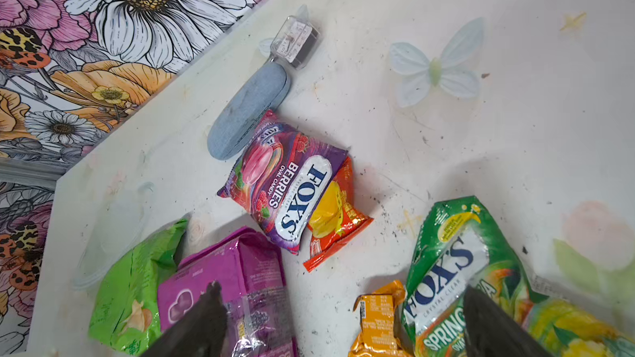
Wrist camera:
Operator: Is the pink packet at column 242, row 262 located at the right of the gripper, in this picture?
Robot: no
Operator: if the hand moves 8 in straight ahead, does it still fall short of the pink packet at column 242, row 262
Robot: no
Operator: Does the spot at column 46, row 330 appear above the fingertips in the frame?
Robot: no
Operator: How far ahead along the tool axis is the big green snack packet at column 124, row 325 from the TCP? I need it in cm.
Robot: 16 cm
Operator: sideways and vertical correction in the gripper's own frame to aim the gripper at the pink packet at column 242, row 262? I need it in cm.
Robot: left by 10 cm, down by 13 cm
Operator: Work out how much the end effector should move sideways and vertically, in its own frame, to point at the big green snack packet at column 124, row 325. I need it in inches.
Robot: left by 11 in, down by 10 in
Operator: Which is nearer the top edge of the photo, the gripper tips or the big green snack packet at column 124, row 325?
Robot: the gripper tips
